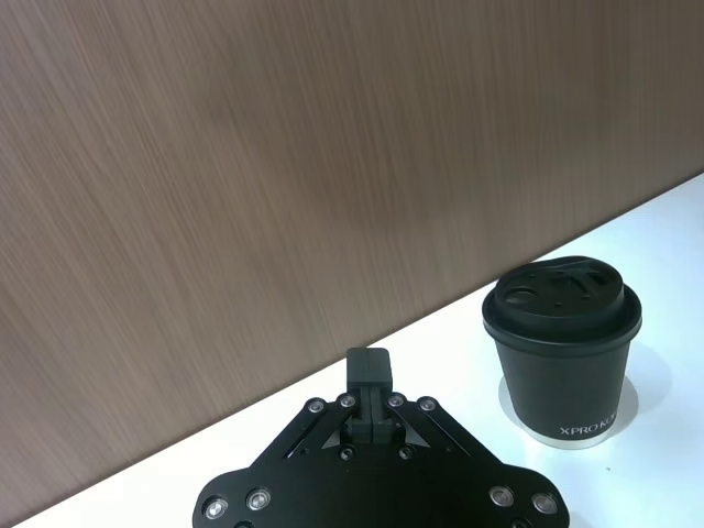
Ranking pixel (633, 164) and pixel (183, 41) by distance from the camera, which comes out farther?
Comparing pixel (183, 41) and pixel (633, 164), the more distant object is pixel (633, 164).
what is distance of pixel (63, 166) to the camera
In camera coordinates, pixel (63, 166) has a depth of 29.1 cm.
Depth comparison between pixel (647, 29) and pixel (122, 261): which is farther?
Between pixel (647, 29) and pixel (122, 261), the greater distance from the camera belongs to pixel (647, 29).
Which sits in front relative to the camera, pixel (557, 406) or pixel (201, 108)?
In the depth comparison of pixel (557, 406) and pixel (201, 108), the closer one is pixel (557, 406).
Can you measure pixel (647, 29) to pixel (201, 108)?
The real-world distance between pixel (647, 29) and pixel (201, 108) is approximately 49.5 cm.
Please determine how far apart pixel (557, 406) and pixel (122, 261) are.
Measured in 3D, the distance from pixel (557, 406) to pixel (122, 261) is 31.6 cm.
